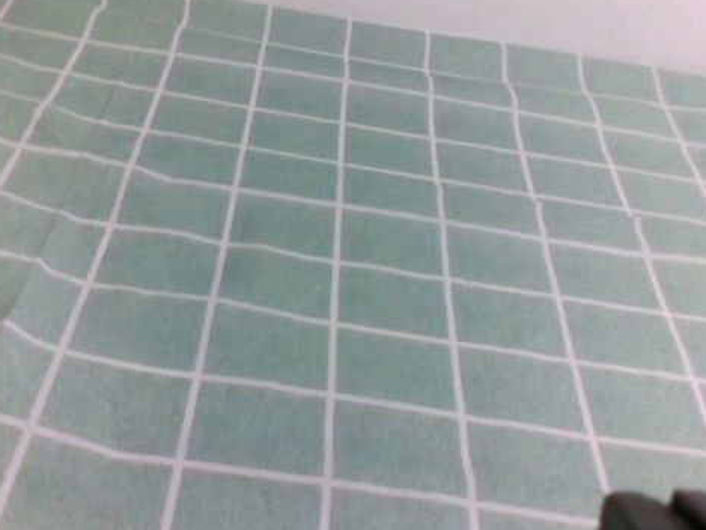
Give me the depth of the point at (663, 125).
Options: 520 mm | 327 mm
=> 520 mm
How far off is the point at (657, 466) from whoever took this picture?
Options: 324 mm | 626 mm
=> 324 mm
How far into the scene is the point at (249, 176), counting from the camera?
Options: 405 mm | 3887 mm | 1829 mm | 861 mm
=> 405 mm
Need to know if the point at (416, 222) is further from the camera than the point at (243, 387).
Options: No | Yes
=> Yes
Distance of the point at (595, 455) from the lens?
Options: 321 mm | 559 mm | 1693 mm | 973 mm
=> 321 mm
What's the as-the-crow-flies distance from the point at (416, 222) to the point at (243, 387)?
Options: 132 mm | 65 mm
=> 132 mm
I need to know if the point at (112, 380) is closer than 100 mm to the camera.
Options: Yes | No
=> No
